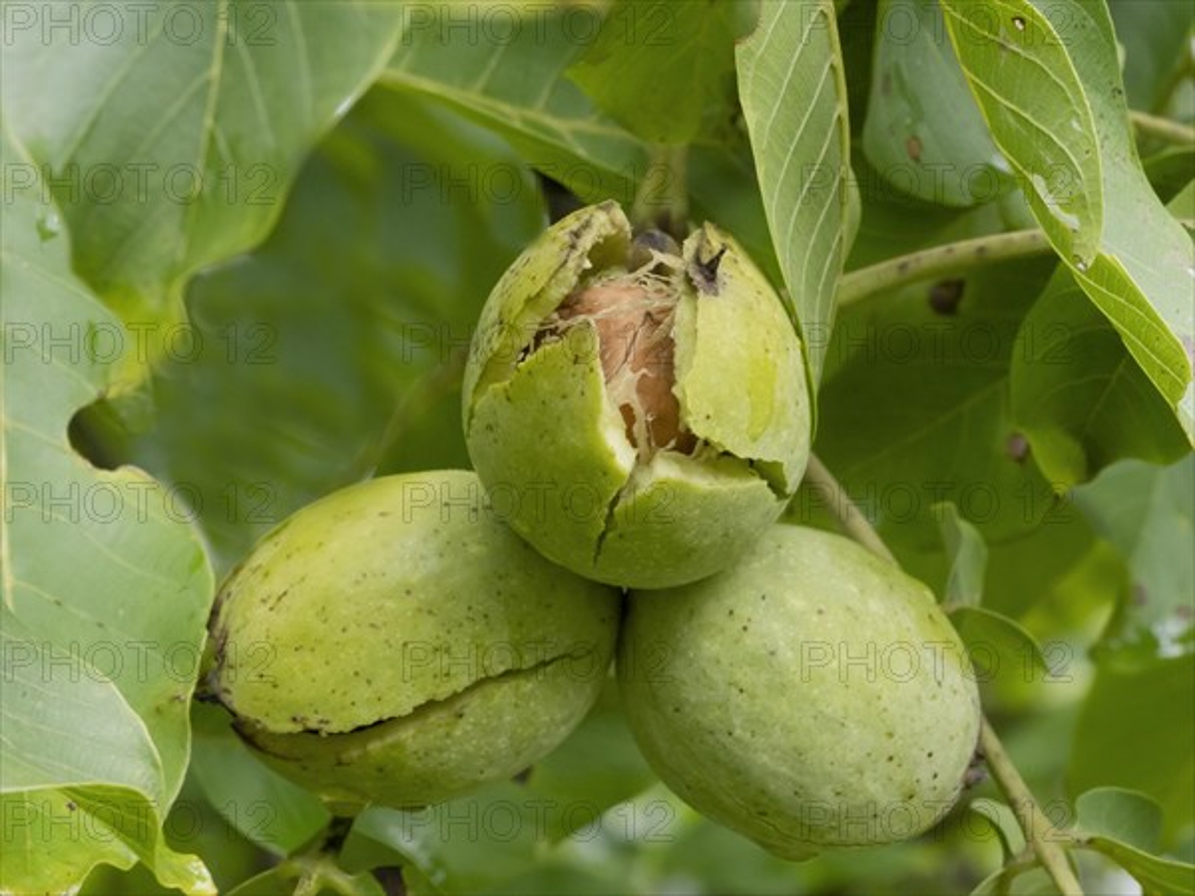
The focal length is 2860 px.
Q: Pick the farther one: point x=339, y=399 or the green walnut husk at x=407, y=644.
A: point x=339, y=399
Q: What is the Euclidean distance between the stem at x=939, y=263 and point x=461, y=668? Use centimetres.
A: about 9.9 cm
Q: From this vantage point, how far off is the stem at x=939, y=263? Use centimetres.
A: about 41.0 cm
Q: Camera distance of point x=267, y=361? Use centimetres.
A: about 54.6 cm
